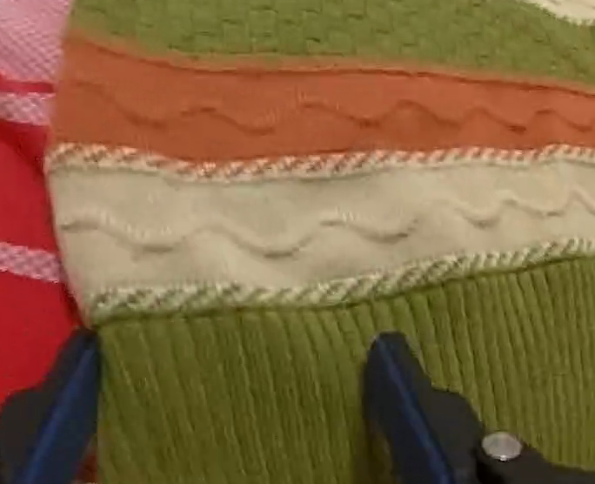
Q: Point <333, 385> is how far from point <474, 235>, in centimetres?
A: 5.5
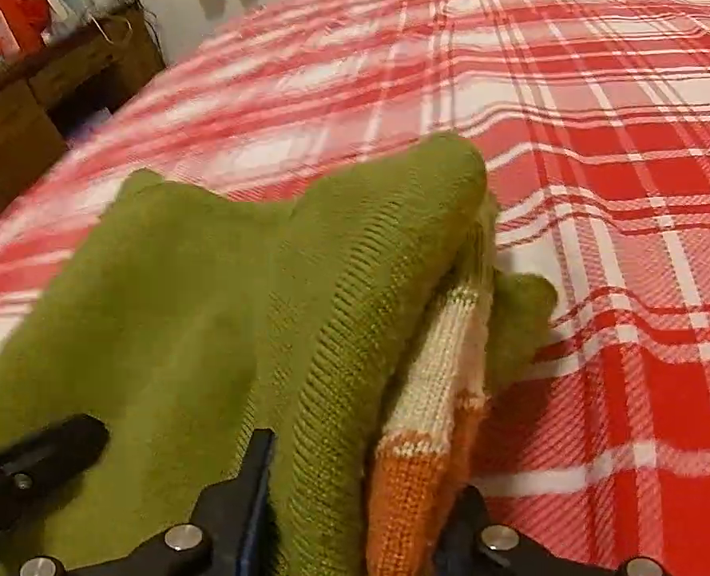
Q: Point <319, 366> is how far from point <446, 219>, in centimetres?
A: 4.6
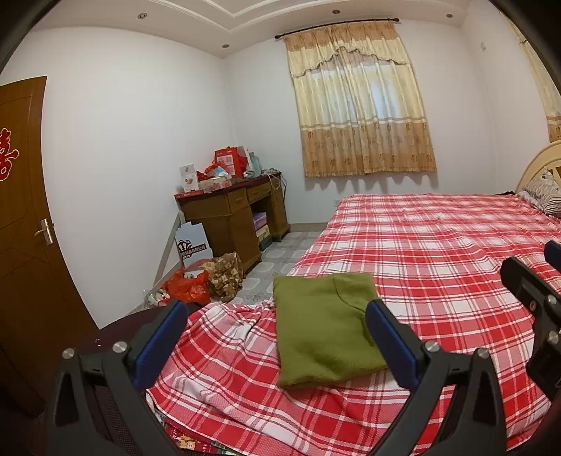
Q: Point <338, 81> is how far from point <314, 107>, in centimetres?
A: 47.1
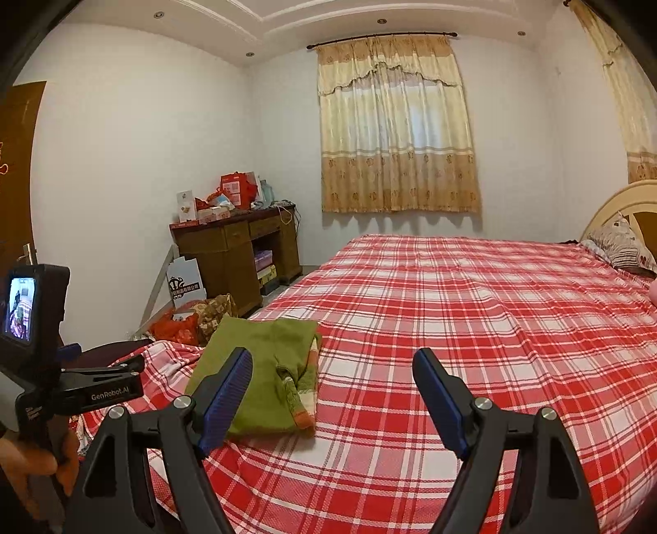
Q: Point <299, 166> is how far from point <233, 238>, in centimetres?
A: 126.4
